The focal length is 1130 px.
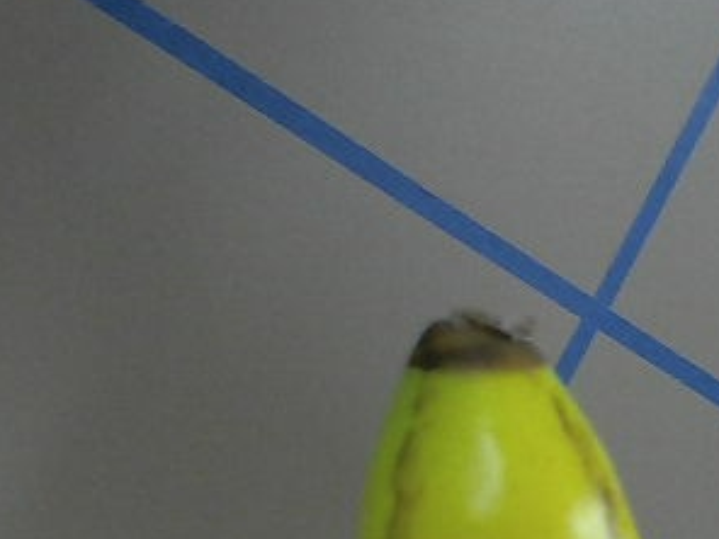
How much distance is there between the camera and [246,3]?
390mm

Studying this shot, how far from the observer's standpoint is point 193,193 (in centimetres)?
39.7

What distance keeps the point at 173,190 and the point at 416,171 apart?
0.092m

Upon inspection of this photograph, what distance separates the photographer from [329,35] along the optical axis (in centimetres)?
40.2

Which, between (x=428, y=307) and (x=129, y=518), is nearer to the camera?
(x=129, y=518)

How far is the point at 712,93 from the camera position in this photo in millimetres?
468

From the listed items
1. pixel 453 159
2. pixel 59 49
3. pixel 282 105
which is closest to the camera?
pixel 59 49

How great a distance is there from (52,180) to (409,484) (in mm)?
227

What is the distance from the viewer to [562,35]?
436 mm

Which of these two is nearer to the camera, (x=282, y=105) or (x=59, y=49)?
(x=59, y=49)

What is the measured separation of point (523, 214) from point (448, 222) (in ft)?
0.109

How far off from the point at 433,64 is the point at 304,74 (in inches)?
1.99

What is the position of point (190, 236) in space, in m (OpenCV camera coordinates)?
(-0.059, -0.012, 0.399)

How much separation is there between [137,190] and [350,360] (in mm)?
104

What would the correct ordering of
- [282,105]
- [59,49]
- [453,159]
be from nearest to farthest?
[59,49], [282,105], [453,159]

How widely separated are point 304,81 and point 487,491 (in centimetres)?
24.4

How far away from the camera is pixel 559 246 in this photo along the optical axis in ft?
1.492

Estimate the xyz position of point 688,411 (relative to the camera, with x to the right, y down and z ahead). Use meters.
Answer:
(0.146, 0.063, 0.495)

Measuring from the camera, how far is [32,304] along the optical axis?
0.385m

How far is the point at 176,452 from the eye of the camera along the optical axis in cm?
41.3

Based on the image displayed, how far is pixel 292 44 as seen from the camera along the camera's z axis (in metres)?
0.398

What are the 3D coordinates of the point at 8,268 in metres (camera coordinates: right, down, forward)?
(-0.115, -0.001, 0.380)

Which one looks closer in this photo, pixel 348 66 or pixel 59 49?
pixel 59 49
